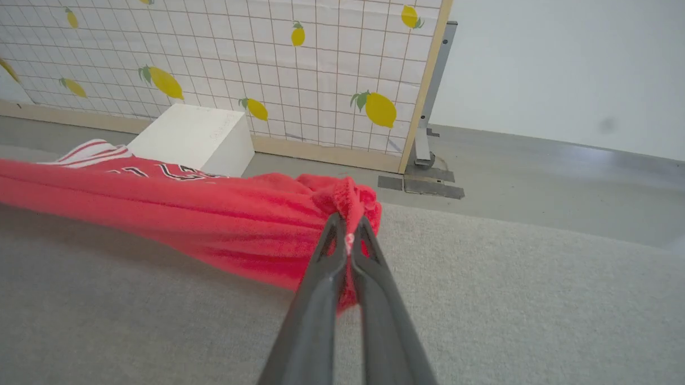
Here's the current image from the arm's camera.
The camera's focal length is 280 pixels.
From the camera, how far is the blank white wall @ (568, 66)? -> 71.3cm, roughly.
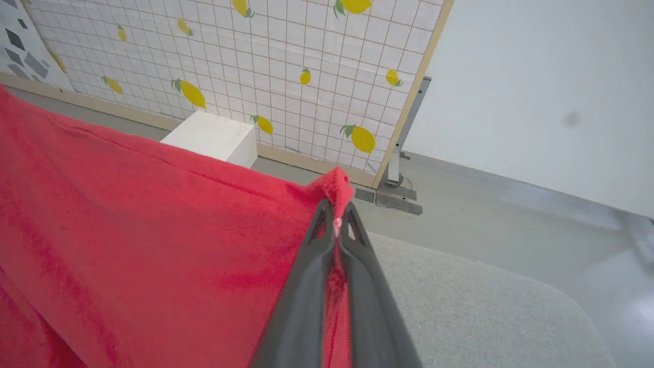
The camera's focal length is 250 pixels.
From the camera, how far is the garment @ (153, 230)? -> 15.9cm, roughly.
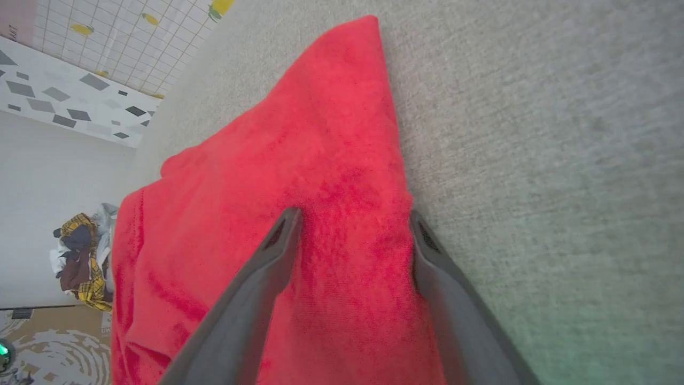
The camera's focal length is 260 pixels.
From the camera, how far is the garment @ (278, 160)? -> 12.8cm, roughly.
